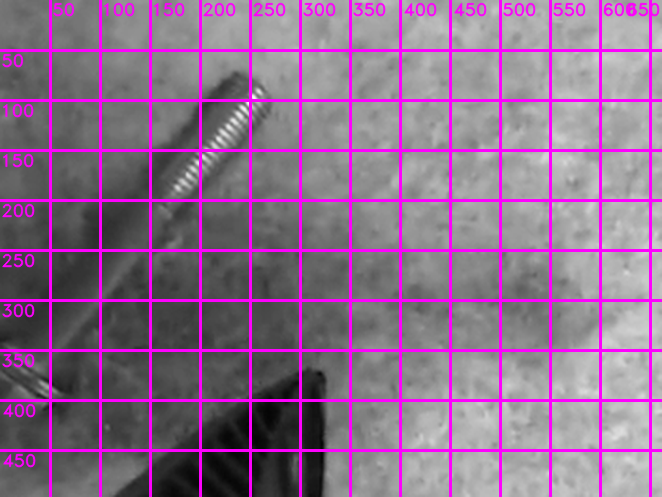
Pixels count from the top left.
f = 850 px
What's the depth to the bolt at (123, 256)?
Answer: 0.155 m.
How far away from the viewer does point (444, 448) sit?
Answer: 0.154 m.
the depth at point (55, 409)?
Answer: 0.155 m.
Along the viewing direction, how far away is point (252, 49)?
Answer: 0.168 m.
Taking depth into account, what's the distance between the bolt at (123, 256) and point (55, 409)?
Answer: 0.030 m.
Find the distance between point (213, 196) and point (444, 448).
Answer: 0.064 m.
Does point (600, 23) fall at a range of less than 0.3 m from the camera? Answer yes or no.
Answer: Yes.
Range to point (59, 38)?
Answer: 0.168 m.
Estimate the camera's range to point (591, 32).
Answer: 0.169 m.
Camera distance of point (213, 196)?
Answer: 0.163 m.
